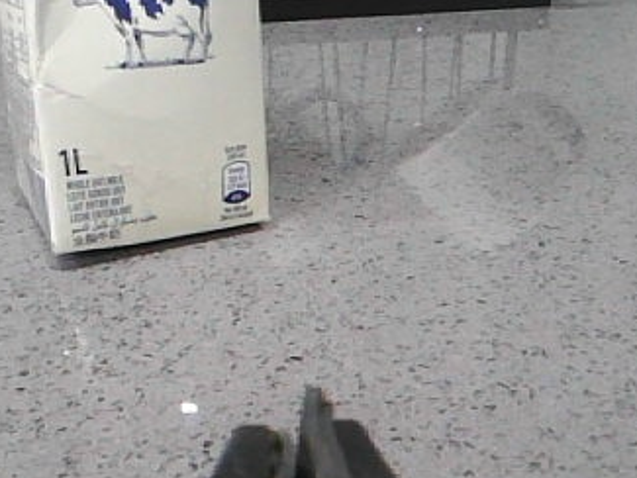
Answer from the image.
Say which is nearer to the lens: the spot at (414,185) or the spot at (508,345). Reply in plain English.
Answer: Closer: the spot at (508,345)
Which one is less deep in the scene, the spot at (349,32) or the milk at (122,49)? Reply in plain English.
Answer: The milk at (122,49) is the nearer one.
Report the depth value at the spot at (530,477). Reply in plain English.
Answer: The camera is 217mm from the spot at (530,477).
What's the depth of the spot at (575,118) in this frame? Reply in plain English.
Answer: Looks like 427mm.
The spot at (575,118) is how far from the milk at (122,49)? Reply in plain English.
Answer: Around 222mm, point to point.
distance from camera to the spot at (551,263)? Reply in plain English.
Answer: Around 307mm.
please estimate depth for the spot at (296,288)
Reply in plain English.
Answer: Depth: 294mm.
